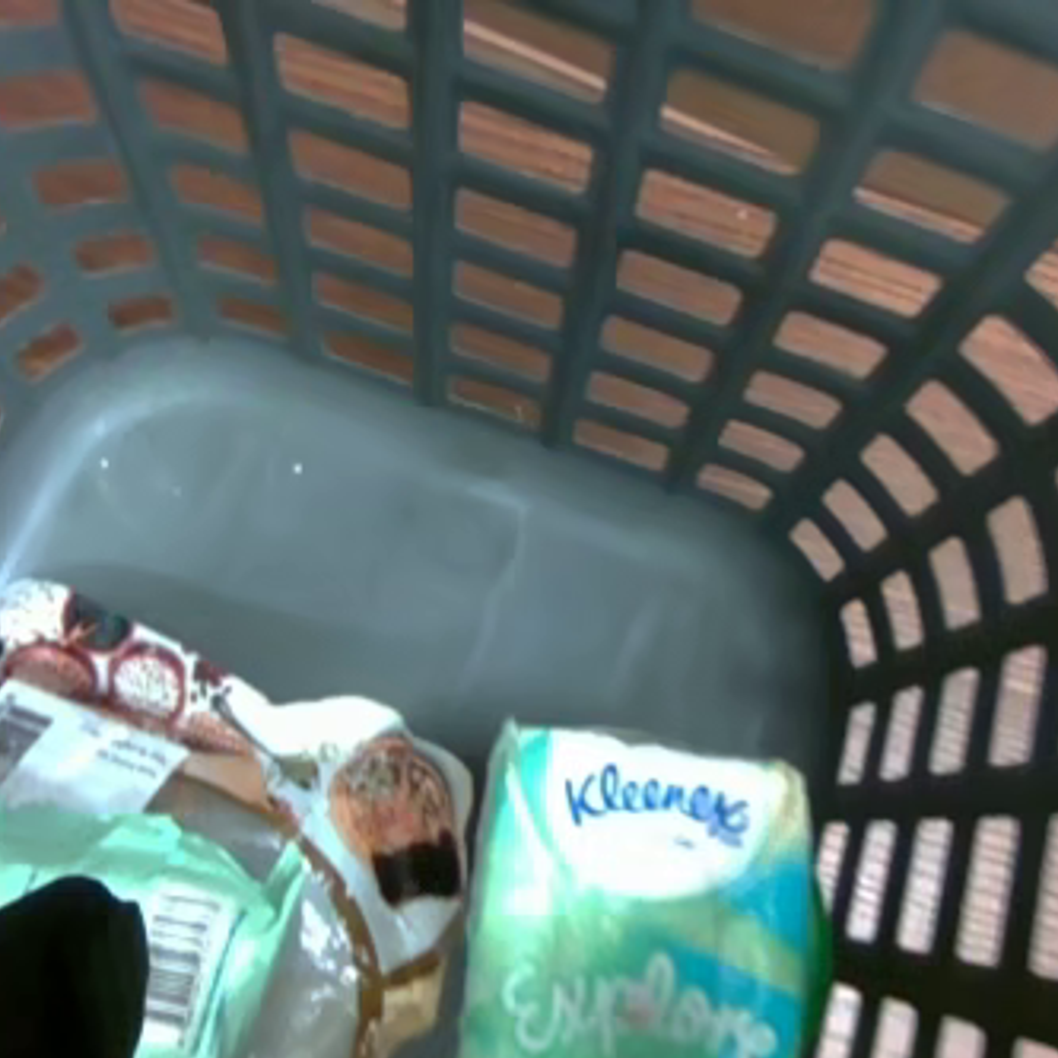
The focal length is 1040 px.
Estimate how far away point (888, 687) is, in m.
0.251
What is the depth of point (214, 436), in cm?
28.4
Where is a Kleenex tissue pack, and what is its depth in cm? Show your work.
Position in the image: (649, 967)
Edge pixels: (471, 931), (825, 966)
Size in pixels = sqrt((825 - 471)^2 + (966 - 931)^2) = 356 px
True size: about 5.7 cm
Distance from the camera = focal length * true size / size in pixels = 1040 * 5.7 / 356 = 16.7 cm
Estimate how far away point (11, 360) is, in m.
0.248
